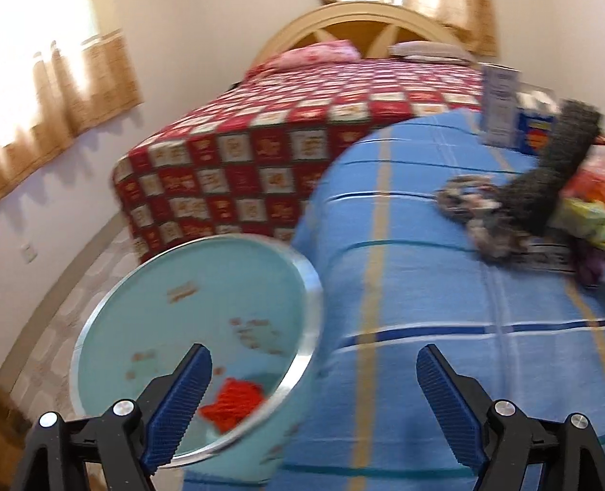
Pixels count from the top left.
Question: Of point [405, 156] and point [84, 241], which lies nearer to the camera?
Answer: point [405, 156]

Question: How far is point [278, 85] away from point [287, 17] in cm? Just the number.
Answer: 138.2

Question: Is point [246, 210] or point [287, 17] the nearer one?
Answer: point [246, 210]

